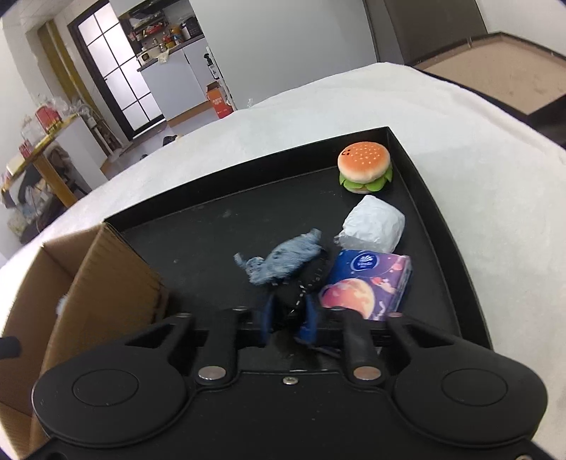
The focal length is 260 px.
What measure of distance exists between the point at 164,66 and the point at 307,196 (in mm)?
2439

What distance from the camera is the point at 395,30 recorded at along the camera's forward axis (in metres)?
0.454

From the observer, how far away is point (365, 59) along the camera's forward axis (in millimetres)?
1222

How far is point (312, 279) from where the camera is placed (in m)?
0.133

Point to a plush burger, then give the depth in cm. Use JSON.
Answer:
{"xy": [364, 166], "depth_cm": 20.6}

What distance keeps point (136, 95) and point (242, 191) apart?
116.53 inches

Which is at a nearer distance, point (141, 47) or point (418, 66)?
point (418, 66)

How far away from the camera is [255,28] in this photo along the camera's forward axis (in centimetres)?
102.1

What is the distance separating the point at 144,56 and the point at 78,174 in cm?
134.6

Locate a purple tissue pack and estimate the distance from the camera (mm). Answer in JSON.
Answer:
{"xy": [368, 283], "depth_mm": 149}

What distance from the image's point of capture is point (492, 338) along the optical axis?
0.366 feet

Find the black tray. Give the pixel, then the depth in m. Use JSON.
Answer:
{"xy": [198, 244], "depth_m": 0.254}

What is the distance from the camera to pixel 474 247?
6.07 inches

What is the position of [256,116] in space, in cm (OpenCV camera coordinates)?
(-6.5, -22.4, 46.4)

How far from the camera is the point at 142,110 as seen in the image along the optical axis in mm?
2395

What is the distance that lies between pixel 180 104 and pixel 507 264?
264.1 cm

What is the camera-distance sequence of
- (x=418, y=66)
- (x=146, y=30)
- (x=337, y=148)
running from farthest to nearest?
(x=146, y=30)
(x=418, y=66)
(x=337, y=148)

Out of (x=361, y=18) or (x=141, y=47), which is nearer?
(x=361, y=18)

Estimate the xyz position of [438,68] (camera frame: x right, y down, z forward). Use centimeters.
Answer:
(30.1, -33.9, 39.9)

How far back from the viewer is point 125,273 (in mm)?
166

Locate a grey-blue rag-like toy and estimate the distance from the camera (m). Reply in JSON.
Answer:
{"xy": [283, 260], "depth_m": 0.142}
